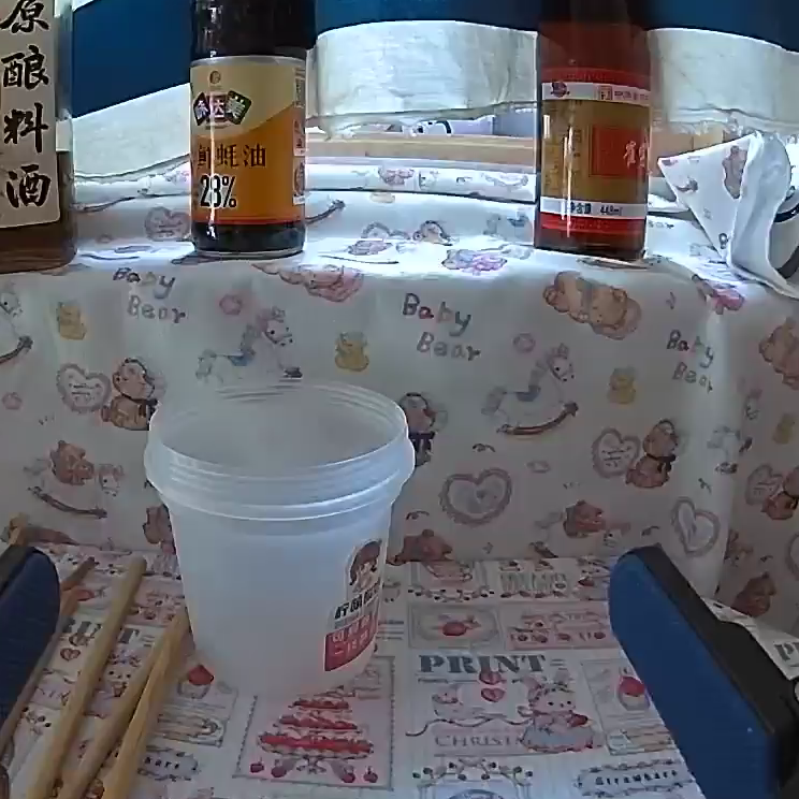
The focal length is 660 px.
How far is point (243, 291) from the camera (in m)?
0.29
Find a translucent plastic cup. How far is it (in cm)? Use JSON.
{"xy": [278, 481], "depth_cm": 20.1}
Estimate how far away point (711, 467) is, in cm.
28.9
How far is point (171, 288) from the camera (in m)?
0.29
